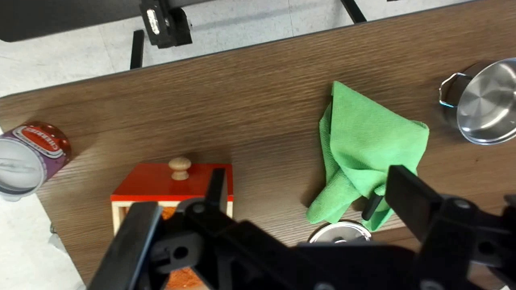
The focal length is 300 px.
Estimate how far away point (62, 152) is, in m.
0.347
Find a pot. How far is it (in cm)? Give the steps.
Location: (485, 102)
Opposite edges: (477, 63), (477, 143)
Size in pixels = 143 - 63 = 80 px
Real size: about 9.5 cm
Depth = focal length * real size / size in pixels = 300 * 9.5 / 80 = 35.6 cm
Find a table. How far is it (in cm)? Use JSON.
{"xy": [201, 105], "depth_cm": 35.0}
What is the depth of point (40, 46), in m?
0.981
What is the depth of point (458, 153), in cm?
38.9
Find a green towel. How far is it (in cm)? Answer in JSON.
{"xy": [373, 141], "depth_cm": 30.7}
